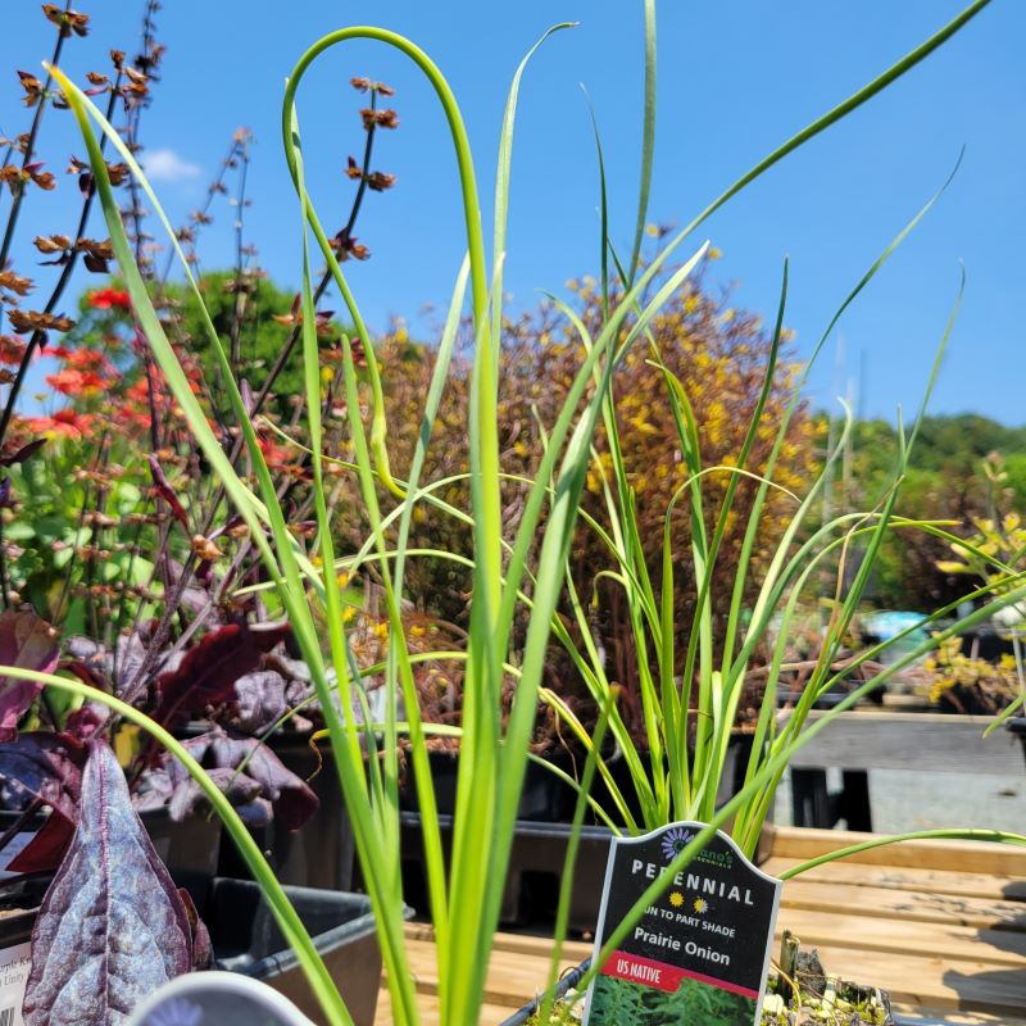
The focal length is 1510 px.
**distance camera the point at (439, 463)**
1.83 metres

**how far apart the bronze-colored shrub at pixel (647, 448) and the wooden plank at pixel (912, 744)**
0.46 metres

**Need depth of the bronze-colored shrub at pixel (647, 448) from the camera.**
1.65 metres

